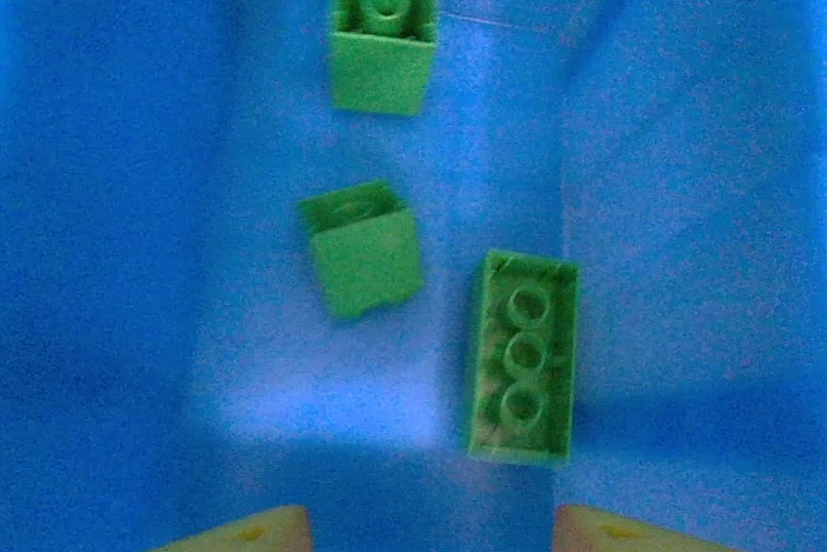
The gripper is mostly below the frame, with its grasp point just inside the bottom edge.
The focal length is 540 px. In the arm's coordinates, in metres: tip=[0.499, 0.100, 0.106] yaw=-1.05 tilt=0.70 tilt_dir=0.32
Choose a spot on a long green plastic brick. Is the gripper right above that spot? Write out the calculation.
Long green plastic brick: at (523, 358)
Going straight down, the gripper lands at: (387, 497)
Offset right in the picture ~ 0.041 m
Offset up in the picture ~ 0.043 m
Picture right, in the arm's axes = (cos(yaw), sin(yaw)) = (cos(-1.05), sin(-1.05)) = (0.498, -0.867)
Picture up, in the arm's axes = (-sin(yaw), cos(yaw)) = (0.867, 0.498)
Move = offset right * picture right + offset up * picture up = 0.041 * (0.498, -0.867) + 0.043 * (0.867, 0.498) = (0.058, -0.014) m
Goal = tip + move = (0.499, 0.100) + (0.058, -0.014) = (0.557, 0.086) m
Length of the move = sqrt(0.058**2 + (-0.014)**2) = 0.060 m
Lined up (within 0.02 m)? 0.060 >= 0.02, so no
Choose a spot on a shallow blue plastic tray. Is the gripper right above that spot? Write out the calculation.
Shallow blue plastic tray: at (698, 203)
Going straight down, the gripper lands at: (387, 497)
Offset right in the picture ~ 0.063 m
Offset up in the picture ~ 0.069 m
Picture right, in the arm's axes = (cos(yaw), sin(yaw)) = (cos(-1.05), sin(-1.05)) = (0.498, -0.867)
Picture up, in the arm's axes = (-sin(yaw), cos(yaw)) = (0.867, 0.498)
Move = offset right * picture right + offset up * picture up = 0.063 * (0.498, -0.867) + 0.069 * (0.867, 0.498) = (0.091, -0.020) m
Goal = tip + move = (0.499, 0.100) + (0.091, -0.020) = (0.590, 0.080) m
Length of the move = sqrt(0.091**2 + (-0.020)**2) = 0.093 m
Lined up (within 0.02 m)? 0.093 >= 0.02, so no
